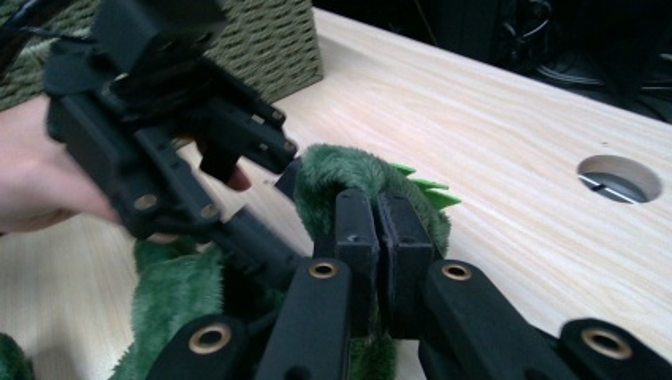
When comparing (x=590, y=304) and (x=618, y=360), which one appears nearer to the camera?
(x=618, y=360)

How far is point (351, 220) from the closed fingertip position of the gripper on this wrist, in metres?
0.03

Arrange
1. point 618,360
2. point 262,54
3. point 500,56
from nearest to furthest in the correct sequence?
point 618,360 → point 262,54 → point 500,56

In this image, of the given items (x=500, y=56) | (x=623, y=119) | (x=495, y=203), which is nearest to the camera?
(x=495, y=203)

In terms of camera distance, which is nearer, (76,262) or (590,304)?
(590,304)

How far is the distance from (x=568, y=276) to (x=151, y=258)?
23.0cm

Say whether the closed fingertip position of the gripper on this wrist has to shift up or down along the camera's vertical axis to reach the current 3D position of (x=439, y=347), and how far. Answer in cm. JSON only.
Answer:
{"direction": "down", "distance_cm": 2.5}

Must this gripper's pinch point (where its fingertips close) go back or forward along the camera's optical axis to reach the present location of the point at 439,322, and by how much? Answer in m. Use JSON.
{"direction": "back", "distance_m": 0.048}

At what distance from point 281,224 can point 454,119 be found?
0.18m

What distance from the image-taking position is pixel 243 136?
0.18 metres

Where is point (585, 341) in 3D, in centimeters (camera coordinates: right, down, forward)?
(4.0, 2.4, 5.5)

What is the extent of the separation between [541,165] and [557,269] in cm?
9.3

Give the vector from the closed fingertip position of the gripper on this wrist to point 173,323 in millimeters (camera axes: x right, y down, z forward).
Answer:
(-67, 41, 10)

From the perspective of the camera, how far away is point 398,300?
7.7 centimetres

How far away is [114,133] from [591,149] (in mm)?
316

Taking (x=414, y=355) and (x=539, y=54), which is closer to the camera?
(x=414, y=355)

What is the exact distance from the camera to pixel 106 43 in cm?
13.0

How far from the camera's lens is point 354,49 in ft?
1.47

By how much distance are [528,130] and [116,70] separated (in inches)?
11.70

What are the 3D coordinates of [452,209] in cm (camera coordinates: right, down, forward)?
(8.3, 1.4, 24.5)

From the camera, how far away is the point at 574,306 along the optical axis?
188 mm

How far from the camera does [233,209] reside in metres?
0.27

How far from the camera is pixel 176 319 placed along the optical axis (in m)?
0.12

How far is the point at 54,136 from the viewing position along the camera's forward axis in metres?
0.14

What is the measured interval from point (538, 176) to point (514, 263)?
8.3 cm

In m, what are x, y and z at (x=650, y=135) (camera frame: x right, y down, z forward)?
(0.248, -0.043, 0.270)

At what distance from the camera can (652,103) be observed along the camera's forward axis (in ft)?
4.16
